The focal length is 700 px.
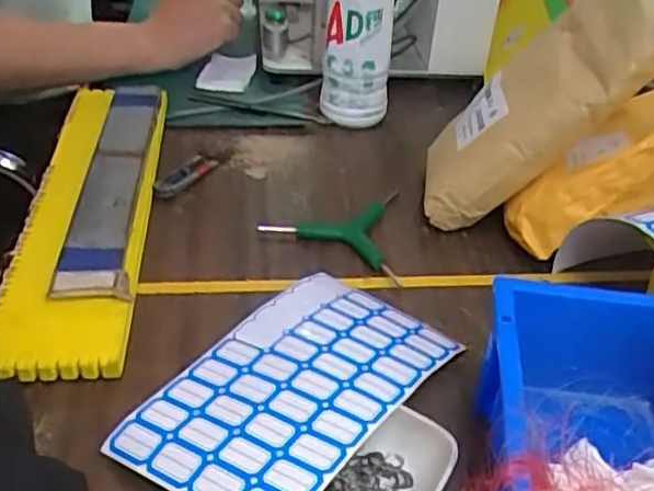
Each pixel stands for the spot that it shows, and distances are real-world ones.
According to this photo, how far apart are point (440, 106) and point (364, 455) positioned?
17.98 inches

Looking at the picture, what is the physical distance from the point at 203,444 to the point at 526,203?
0.298 m

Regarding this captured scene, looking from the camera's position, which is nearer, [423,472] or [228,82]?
[423,472]

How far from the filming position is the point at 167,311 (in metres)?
0.474

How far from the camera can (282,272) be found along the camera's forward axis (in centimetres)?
50.6

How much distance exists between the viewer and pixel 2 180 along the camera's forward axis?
704 mm

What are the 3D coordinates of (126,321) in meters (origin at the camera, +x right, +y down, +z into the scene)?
(-0.125, 0.048, 0.445)

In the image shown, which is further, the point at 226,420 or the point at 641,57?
the point at 641,57

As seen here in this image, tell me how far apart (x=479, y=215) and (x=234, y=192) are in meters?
0.206

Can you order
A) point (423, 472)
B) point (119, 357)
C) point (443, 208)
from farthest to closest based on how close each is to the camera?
point (443, 208) → point (119, 357) → point (423, 472)

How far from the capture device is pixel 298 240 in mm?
536

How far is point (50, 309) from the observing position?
444 mm

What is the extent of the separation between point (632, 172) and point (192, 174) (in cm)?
34.8

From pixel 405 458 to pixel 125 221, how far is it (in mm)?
265

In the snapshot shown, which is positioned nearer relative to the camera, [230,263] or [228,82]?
[230,263]

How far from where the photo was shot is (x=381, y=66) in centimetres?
65.8

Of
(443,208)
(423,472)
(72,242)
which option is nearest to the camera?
(423,472)

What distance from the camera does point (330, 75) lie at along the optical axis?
671 mm

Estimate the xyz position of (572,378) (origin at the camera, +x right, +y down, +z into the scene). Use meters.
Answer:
(0.149, 0.081, 0.416)

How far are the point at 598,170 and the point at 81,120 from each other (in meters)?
0.439

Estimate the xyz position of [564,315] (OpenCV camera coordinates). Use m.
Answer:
(0.136, 0.040, 0.393)

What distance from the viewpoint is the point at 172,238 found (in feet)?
1.742

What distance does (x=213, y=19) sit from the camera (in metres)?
0.790
